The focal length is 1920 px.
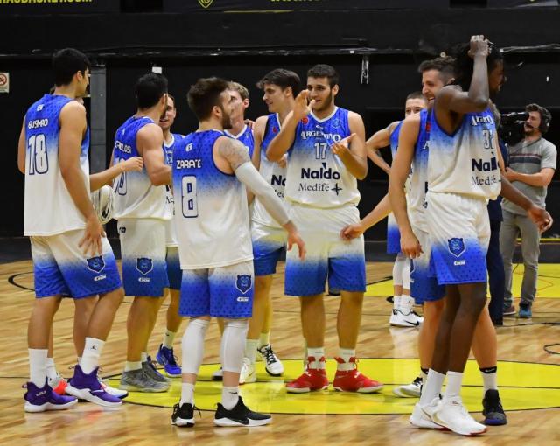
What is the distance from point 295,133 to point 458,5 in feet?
58.7

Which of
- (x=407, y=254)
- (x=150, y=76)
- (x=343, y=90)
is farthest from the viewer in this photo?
(x=343, y=90)

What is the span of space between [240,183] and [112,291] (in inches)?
49.3

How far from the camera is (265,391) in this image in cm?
1156

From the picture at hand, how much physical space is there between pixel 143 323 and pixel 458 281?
278 cm

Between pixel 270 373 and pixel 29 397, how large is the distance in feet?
7.64

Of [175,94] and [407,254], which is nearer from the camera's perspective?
[407,254]

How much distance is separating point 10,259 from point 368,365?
550 inches

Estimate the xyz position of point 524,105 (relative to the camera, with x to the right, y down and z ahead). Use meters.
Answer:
(3.67, -1.77, 28.76)

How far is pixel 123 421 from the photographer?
10.1 meters

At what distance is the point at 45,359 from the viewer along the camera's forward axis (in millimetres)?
10595

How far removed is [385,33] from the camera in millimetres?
28790

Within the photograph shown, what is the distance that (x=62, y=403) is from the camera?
10636 mm

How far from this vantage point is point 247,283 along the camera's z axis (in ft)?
32.7

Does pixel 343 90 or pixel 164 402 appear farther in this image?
pixel 343 90

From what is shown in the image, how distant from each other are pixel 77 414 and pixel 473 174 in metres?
2.59

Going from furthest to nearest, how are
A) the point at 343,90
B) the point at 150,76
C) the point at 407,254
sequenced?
the point at 343,90
the point at 150,76
the point at 407,254

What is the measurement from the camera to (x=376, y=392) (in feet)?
37.5

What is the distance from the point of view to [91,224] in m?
10.5

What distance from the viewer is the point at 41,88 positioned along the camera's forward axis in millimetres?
31082

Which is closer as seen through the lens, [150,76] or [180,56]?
[150,76]

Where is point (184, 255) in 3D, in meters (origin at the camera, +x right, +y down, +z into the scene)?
(-0.51, 0.17, 10.12)

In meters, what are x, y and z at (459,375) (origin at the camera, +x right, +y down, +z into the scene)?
(0.89, 0.75, 9.46)
